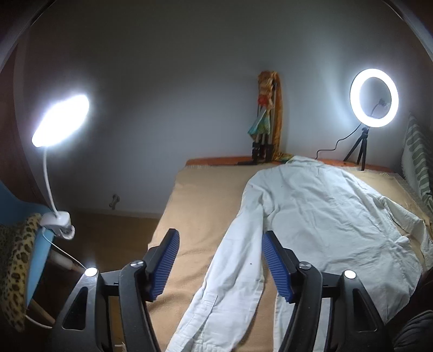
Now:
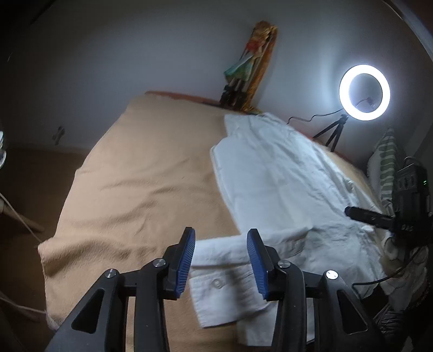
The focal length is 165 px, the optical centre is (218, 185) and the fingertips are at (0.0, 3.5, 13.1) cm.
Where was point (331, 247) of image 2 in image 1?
[359, 272]
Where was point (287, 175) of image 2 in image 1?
[317, 217]
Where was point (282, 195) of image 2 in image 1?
[312, 239]
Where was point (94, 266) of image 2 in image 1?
[173, 309]
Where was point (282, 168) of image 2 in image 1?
[312, 212]
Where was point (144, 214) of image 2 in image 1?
[207, 272]
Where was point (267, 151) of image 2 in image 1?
[298, 199]
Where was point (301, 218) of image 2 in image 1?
[328, 253]
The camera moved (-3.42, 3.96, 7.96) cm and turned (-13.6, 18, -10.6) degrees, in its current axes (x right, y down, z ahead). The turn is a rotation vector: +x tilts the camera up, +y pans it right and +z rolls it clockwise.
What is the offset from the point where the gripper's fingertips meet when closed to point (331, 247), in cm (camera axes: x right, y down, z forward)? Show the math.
Same point in image 1: (359, 272)
Lens distortion: too large to triangulate
Depth ≈ 21.8 cm
Right of the camera ≈ 19.3 cm
Down from the camera ≈ 10.5 cm
Offset = (right, down, depth) - fingertips = (19.3, 10.5, 21.8) - (0.0, 3.5, 13.1) = (19.3, 7.0, 8.7) cm
Between the fingers? no
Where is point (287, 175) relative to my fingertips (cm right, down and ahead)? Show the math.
Same point in image 1: (317, 217)
Lens distortion: too large to triangulate
Depth ≈ 30.9 cm
Right of the camera ≈ 13.9 cm
Down from the camera ≈ -2.0 cm
Offset = (right, down, depth) - fingertips = (13.9, -2.0, 30.9) - (0.0, 3.5, 13.1) = (13.9, -5.5, 17.8) cm
Between the fingers? no
